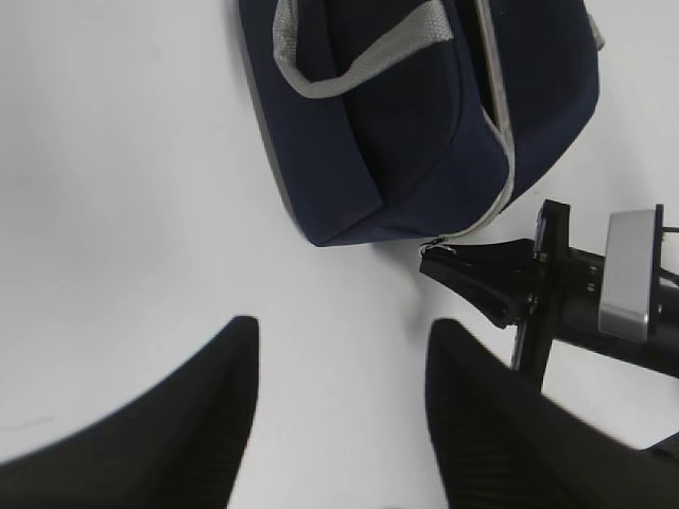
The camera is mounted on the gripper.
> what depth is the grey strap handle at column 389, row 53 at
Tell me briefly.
Somewhere near 0.265m.
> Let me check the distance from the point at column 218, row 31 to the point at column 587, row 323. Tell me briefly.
~0.345m
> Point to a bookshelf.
I can't find the bookshelf in this picture.
